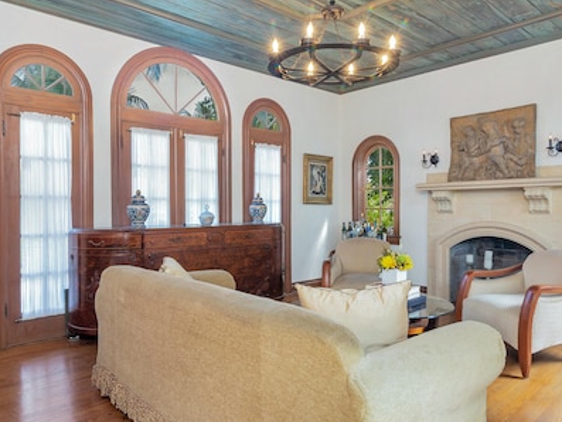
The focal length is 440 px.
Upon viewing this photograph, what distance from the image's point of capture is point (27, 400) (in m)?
2.94

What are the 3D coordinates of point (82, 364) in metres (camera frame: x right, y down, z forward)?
(-1.59, 1.23, 3.57)

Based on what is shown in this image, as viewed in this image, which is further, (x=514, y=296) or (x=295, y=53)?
(x=514, y=296)

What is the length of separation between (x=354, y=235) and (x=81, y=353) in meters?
3.91

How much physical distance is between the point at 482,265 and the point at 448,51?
2.70 metres

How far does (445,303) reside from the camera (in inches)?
137

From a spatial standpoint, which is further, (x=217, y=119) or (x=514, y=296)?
(x=217, y=119)

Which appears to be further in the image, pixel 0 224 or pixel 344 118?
pixel 344 118

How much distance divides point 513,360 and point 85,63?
475cm

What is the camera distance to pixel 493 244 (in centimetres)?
548

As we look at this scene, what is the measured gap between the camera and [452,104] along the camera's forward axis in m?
5.60

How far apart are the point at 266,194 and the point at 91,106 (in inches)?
96.7

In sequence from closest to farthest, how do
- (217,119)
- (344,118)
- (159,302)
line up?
1. (159,302)
2. (217,119)
3. (344,118)

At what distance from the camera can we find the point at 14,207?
4008 millimetres

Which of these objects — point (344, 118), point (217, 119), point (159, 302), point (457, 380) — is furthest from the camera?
point (344, 118)

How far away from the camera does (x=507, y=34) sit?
15.3ft

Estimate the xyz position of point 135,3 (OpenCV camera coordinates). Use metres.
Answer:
(-1.31, -1.88, 3.99)

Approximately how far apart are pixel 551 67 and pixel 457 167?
1475mm

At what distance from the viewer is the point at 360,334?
6.54 ft

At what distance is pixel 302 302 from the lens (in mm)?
2023

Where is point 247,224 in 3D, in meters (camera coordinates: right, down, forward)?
(-0.37, 0.15, 4.90)

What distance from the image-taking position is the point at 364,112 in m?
6.61

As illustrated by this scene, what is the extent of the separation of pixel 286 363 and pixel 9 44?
3.92m
